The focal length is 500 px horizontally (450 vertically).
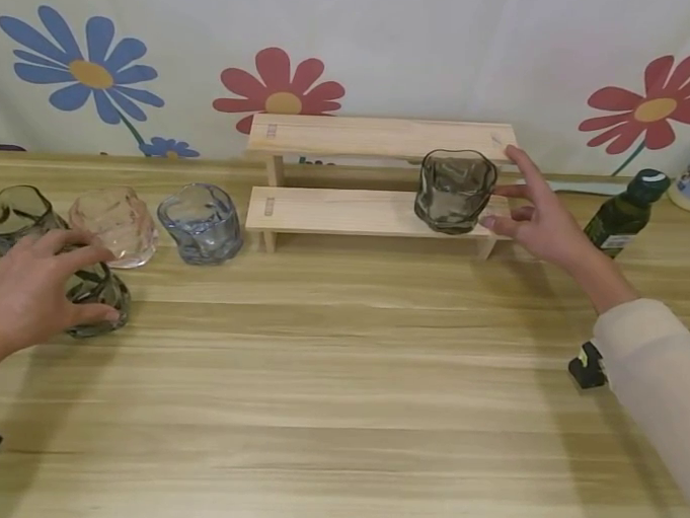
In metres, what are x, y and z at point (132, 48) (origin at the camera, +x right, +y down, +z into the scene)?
(-0.218, -0.240, 0.511)

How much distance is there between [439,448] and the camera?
452 mm

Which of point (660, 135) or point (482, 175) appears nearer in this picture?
point (482, 175)

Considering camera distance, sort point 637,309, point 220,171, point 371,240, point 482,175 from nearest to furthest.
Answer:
1. point 637,309
2. point 482,175
3. point 371,240
4. point 220,171

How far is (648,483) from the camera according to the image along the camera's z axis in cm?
43.8

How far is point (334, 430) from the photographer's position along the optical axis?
1.494ft

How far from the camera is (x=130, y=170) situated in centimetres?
67.5

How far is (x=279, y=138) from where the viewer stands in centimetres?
54.2

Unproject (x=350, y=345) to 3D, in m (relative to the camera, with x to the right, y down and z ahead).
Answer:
(0.005, 0.097, 0.506)

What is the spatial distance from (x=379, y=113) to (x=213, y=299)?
31.0 centimetres

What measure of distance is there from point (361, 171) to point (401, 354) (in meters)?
0.290

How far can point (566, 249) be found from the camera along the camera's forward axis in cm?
47.5

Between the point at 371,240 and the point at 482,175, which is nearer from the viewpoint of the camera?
the point at 482,175

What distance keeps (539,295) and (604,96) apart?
0.258 meters

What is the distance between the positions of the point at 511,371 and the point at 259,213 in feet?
1.058

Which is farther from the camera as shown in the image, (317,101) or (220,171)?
(220,171)

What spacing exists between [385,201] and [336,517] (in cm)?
34.8

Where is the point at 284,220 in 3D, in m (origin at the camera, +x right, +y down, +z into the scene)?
(-0.068, -0.047, 0.550)

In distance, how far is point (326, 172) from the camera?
666 mm

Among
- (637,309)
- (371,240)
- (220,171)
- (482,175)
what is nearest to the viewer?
(637,309)

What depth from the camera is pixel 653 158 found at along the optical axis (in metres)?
0.629

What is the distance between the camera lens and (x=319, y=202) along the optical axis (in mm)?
564

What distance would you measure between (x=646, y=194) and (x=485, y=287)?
0.189m
